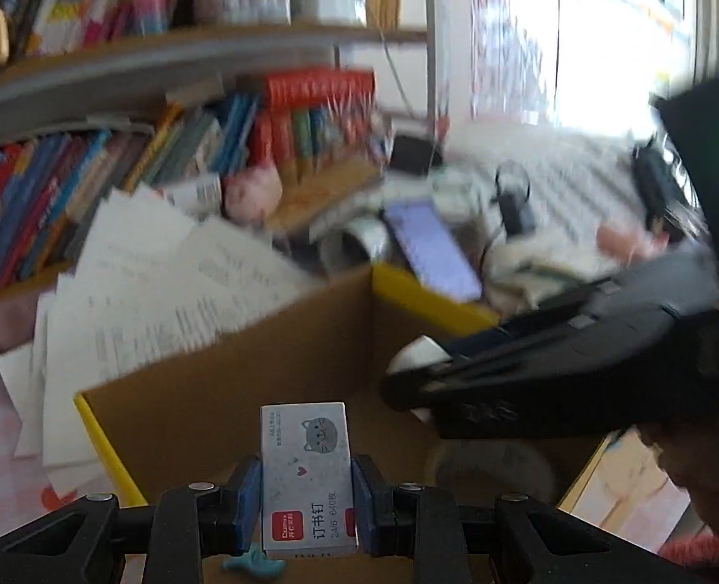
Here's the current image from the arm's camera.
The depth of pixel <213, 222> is 0.609 m.
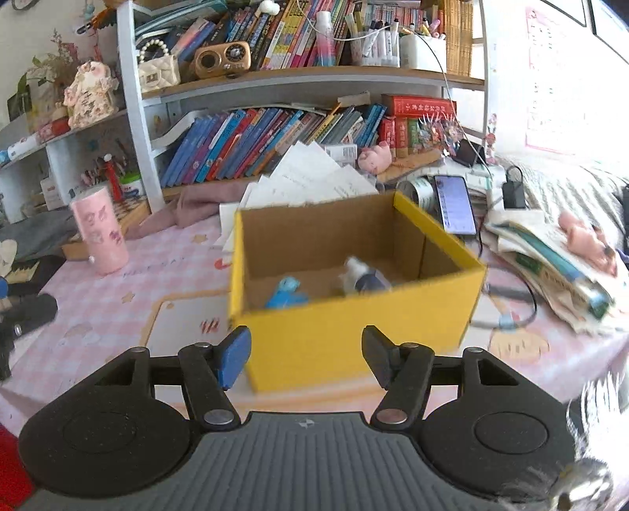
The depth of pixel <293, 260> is 0.452 m.
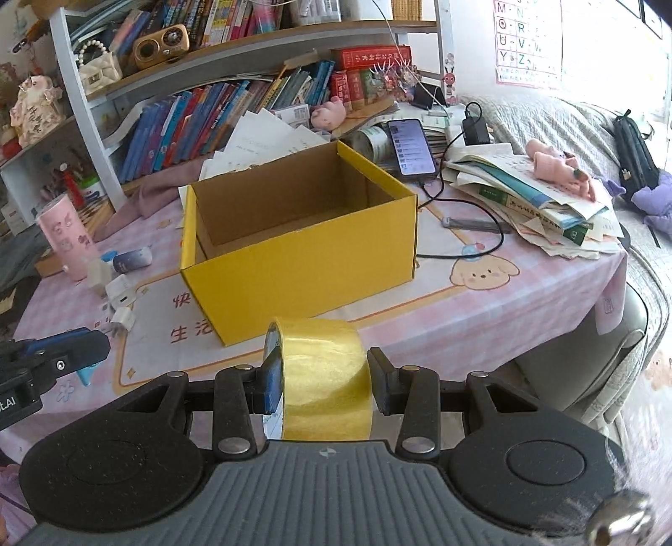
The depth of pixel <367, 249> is 0.318 m.
